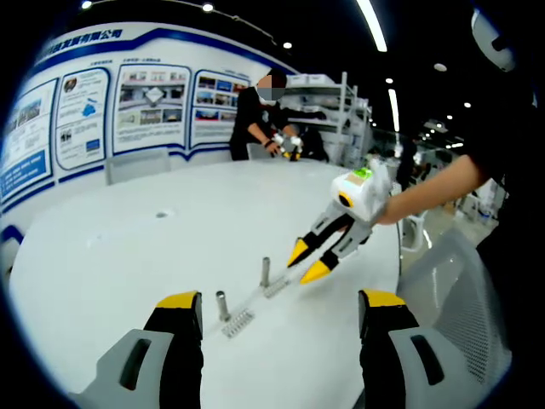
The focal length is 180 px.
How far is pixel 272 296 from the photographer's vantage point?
0.265m

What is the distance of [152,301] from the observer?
8.17 inches

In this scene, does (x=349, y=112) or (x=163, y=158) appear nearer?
(x=163, y=158)

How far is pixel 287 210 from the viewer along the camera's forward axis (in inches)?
22.88

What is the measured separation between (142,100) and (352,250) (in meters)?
2.281

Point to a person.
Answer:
(265, 119)

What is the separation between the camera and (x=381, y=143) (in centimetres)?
387.4

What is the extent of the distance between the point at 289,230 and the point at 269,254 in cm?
11.7

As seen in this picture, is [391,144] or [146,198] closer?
[146,198]

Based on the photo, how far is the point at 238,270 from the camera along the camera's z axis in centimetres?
31.2

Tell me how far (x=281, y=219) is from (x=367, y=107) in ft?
10.778

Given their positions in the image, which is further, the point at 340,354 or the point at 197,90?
the point at 197,90

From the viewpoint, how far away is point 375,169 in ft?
0.667

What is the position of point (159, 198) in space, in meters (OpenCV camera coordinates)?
(-0.437, -0.040, 0.572)

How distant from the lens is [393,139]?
144.80 inches

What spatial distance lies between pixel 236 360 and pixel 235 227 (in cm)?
32.8

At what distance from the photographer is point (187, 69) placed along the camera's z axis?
1531mm

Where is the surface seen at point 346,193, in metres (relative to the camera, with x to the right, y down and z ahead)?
(0.088, -0.019, 0.218)
